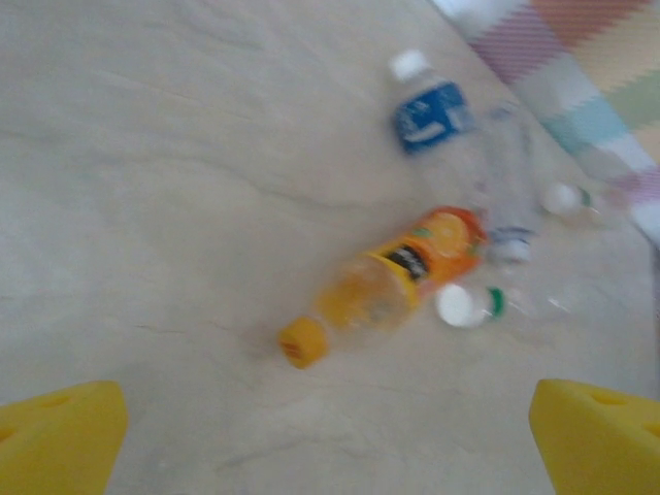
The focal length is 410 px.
### Would it be a mistake to describe the orange cap seen at (303, 342) as being to the left of the blue-labelled bottle seen at (433, 113) in this photo?
no

### If the rule is 'grab the orange cap seen at (303, 342) unless it is closer to the camera than the blue-labelled bottle seen at (433, 113)', should the orange cap seen at (303, 342) be grabbed?
no

### Reading the photo row by row from the bottom, which of the blue-labelled bottle seen at (433, 113) or the white-capped bottle seen at (469, 306) would you reach first?
the white-capped bottle

### Which direction would be a mistaken instruction for sliding from the orange cap seen at (303, 342) over to the white-capped bottle seen at (469, 306) in this image, left or right?
left

### Swiping the blue-labelled bottle seen at (433, 113) toward the gripper: right or left, from the camera's view?
left

### Which way should the white-capped bottle seen at (469, 306) slide to reach the nearer side edge of the photo, left or right?
right

